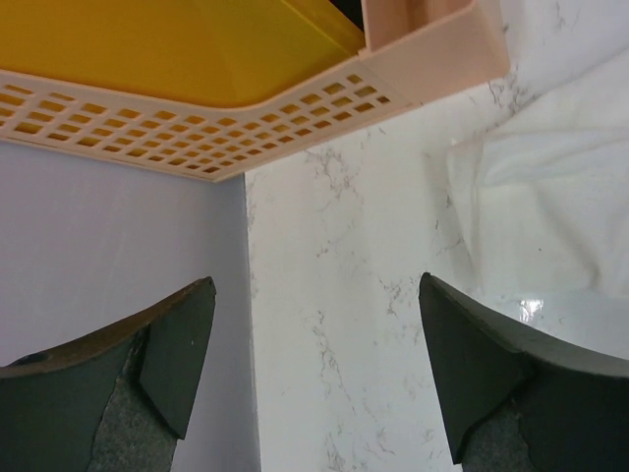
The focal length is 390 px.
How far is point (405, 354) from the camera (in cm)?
30.0
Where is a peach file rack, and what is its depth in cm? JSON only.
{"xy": [428, 49], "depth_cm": 22.7}
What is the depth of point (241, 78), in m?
0.254
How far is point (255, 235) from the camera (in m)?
0.407
